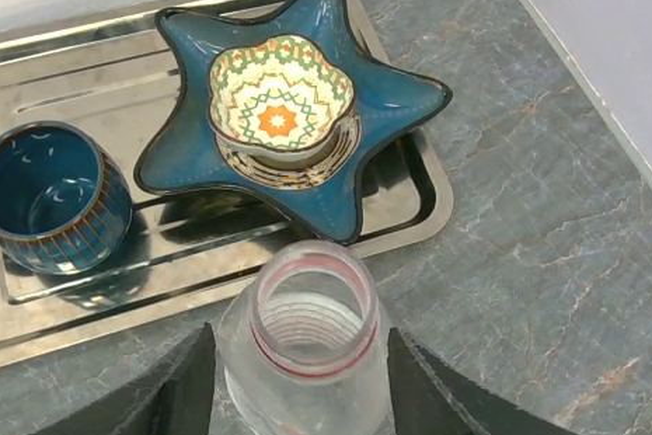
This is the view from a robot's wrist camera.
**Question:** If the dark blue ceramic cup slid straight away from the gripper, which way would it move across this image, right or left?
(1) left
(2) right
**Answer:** 1

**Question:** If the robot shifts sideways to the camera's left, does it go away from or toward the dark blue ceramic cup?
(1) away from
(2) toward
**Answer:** 2

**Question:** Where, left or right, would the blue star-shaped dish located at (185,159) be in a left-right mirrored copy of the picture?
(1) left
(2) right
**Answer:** 2

